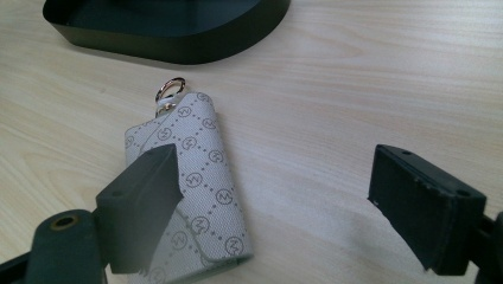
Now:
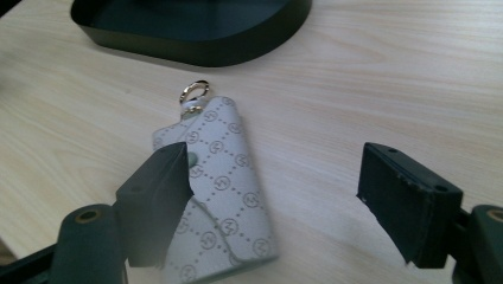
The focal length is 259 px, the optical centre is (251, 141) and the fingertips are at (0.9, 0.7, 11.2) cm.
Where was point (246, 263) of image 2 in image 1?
[218, 263]
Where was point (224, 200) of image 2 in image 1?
[196, 197]
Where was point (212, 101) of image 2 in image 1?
[187, 96]
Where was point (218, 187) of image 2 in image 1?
[190, 184]
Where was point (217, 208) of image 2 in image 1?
[188, 206]
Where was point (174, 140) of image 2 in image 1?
[147, 137]
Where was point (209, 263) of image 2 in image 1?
[179, 264]
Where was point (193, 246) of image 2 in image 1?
[164, 247]
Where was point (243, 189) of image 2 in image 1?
[216, 186]
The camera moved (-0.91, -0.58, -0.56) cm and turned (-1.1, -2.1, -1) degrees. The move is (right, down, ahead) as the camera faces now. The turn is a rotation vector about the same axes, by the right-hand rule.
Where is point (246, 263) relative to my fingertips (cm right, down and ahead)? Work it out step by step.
In image 1: (218, 263)
Lens distortion: small
Without the rotation = (218, 263) rotated by (1.1, 2.1, 1) degrees = (226, 256)
Disparity in x = 226 - 246 = -20 px
Pixels from centre = 226 - 251 = -25 px
Depth = (focal length × move right - pixels from centre × move ahead) / disparity = (259 × (-0.91) - (-25) × (-0.56)) / (-20) = (-235.69 - 14) / (-20) = -249.69 / (-20) = 12.5 cm
Right of the camera = (x - centre x) × depth / focal length = (246 - 251) × 12.5 / 259 = -0.2 cm
Down from the camera = (y - centre y) × depth / focal length = (263 - 141) × 12.5 / 259 = 5.9 cm
From the fingertips = (right, down, depth) - fingertips = (-0.2, 5.9, 12.5) - (0.9, 0.7, 11.2) = (-1.1, 5.2, 1.3) cm
Would the fingertips close on that exact spot? no
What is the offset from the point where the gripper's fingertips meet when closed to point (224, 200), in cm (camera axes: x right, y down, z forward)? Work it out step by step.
In image 1: (196, 197)
Lens distortion: small
Without the rotation = (196, 197) rotated by (1.1, 2.1, 1) degrees = (205, 191)
Disparity in x = 205 - 224 = -19 px
Pixels from centre = 205 - 251 = -46 px
Depth = (focal length × move right - pixels from centre × move ahead) / disparity = (259 × (-0.91) - (-46) × (-0.56)) / (-19) = (-235.69 - 25.76) / (-19) = -261.45 / (-19) = 13.8 cm
Right of the camera = (x - centre x) × depth / focal length = (224 - 251) × 13.8 / 259 = -1.4 cm
Down from the camera = (y - centre y) × depth / focal length = (200 - 141) × 13.8 / 259 = 3.1 cm
From the fingertips = (right, down, depth) - fingertips = (-1.4, 3.1, 13.8) - (0.9, 0.7, 11.2) = (-2.3, 2.4, 2.6) cm
Would the fingertips close on that exact spot? no
